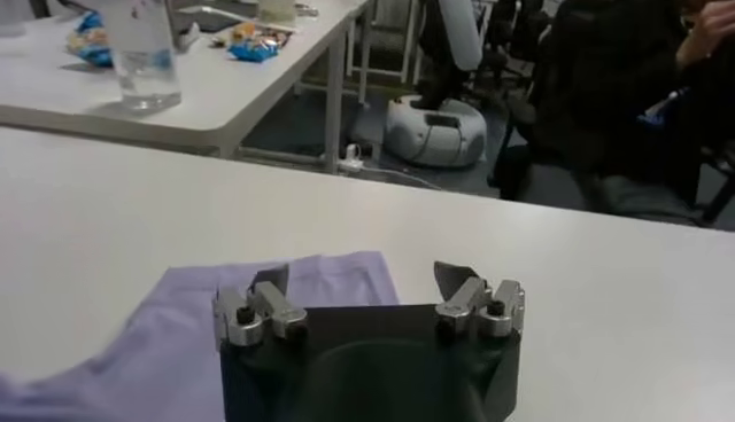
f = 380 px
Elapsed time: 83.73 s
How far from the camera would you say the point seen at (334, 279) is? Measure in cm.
approximately 26.9 cm

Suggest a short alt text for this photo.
A robot gripper hovers over a white table with a light purple cloth on it.

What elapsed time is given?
83.73 s

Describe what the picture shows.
A black and metallic gripper is held above a white table where a lavender cloth lies, with another table holding a clear container and colourful wrappers behind it, and a person in dark clothing at the right.

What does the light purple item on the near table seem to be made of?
Fabric

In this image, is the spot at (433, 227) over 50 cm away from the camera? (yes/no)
no

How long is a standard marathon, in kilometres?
About 42.2 km

